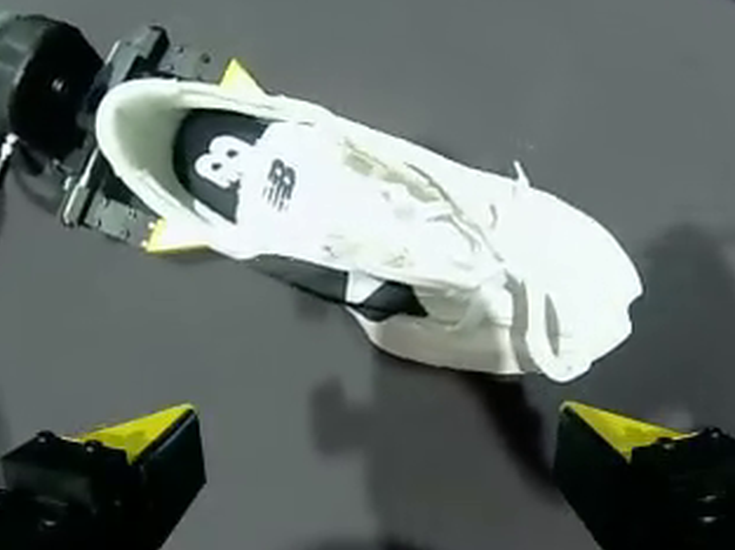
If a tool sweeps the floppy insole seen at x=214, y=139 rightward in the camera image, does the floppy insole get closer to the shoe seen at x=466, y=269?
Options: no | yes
yes

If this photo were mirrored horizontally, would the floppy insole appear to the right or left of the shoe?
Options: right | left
right

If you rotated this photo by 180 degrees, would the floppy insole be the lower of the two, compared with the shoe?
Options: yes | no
yes

